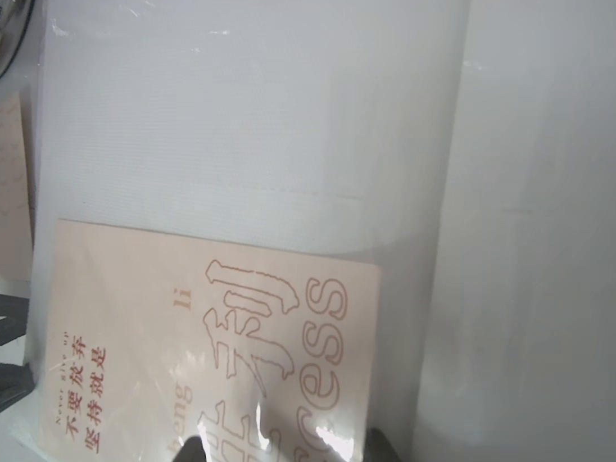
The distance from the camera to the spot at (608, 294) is 0.087 m.
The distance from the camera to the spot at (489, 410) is 0.096 m.
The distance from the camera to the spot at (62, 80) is 0.168 m.
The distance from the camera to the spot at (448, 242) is 0.098 m.
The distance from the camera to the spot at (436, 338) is 0.100 m.
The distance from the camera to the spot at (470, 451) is 0.097 m.
